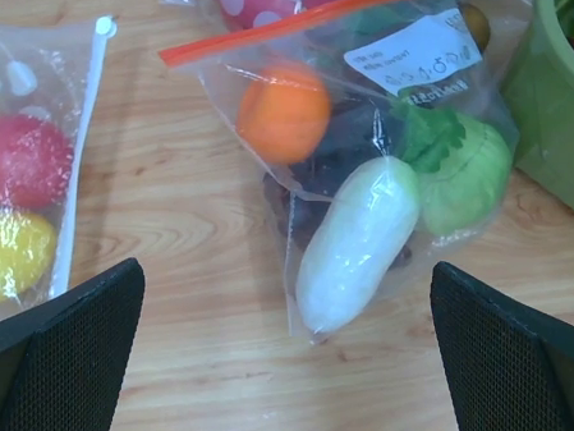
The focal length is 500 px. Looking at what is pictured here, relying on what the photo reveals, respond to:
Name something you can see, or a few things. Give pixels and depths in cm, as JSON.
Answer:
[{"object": "red zip strip", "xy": [294, 21], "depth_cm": 35.4}, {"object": "fake food", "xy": [23, 159], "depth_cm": 37.9}, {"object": "pale zip strip", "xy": [69, 216], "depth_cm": 38.7}]

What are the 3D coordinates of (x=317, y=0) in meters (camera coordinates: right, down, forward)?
(0.024, -0.170, 0.391)

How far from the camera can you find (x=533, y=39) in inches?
12.33

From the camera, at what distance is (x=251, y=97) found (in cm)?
33.0

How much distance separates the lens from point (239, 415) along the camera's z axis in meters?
0.391

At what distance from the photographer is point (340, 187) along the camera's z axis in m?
0.328

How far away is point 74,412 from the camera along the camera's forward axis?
0.338 ft

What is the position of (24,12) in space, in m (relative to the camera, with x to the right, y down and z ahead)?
(-0.273, -0.212, 0.513)

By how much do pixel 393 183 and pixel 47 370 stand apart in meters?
0.249

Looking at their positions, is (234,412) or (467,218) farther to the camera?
(234,412)

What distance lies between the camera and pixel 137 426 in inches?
15.38

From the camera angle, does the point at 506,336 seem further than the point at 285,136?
No

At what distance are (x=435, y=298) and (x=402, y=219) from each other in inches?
6.70

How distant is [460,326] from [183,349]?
0.320 m

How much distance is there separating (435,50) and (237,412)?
31.4 cm

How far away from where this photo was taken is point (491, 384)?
4.16 inches

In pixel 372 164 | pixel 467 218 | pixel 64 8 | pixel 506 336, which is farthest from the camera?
pixel 64 8

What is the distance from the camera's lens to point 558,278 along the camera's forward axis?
1.350 ft
